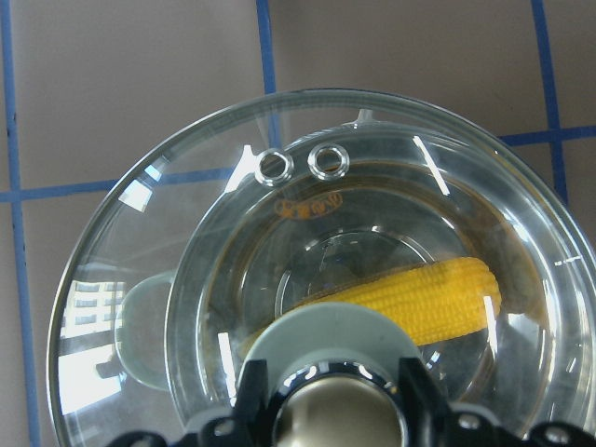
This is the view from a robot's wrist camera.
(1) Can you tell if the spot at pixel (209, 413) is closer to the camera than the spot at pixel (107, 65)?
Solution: yep
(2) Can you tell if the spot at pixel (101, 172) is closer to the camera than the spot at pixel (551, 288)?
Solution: nope
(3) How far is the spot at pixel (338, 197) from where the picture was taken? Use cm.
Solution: 23.7 cm
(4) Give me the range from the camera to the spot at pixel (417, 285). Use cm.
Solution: 23.6 cm
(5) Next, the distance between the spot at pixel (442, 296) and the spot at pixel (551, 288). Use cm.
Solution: 5.2 cm
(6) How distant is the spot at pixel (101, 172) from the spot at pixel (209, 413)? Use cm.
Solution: 33.5 cm
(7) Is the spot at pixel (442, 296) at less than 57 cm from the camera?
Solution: yep
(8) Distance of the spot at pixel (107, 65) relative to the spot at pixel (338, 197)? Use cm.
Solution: 28.9 cm
